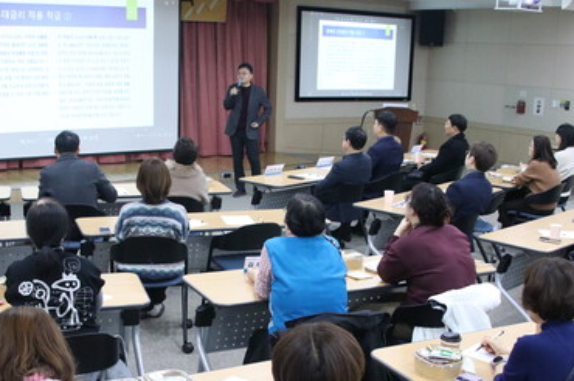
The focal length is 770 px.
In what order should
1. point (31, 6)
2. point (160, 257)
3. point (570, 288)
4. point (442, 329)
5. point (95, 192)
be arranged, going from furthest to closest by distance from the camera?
point (31, 6) → point (95, 192) → point (160, 257) → point (442, 329) → point (570, 288)

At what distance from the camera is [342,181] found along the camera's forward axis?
21.4 feet

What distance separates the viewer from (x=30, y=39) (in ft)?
29.5

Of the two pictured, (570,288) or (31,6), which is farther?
(31,6)

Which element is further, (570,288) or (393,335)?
(393,335)

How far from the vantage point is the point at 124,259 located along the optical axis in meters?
4.45

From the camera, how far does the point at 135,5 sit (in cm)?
963

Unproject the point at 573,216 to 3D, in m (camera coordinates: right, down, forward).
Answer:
(2.24, 0.20, 6.03)

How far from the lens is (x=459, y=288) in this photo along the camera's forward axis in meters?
3.68

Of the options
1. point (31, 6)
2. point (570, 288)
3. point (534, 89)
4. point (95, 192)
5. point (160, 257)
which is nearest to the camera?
point (570, 288)

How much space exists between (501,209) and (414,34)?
22.8ft

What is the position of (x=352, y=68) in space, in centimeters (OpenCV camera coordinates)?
(104, -193, 1232)

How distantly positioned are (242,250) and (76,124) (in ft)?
17.6

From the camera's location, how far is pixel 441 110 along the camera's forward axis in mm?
13408

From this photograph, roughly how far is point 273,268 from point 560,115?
9315mm

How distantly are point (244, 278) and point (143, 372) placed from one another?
0.71 metres

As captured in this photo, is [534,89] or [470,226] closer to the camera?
[470,226]

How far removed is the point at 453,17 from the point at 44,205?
10951 mm

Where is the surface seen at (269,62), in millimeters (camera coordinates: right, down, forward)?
(-273, -1936, 11754)

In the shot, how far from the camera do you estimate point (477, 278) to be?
159 inches

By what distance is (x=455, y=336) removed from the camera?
3072 millimetres

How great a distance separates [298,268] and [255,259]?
709 millimetres

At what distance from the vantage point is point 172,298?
18.6 feet
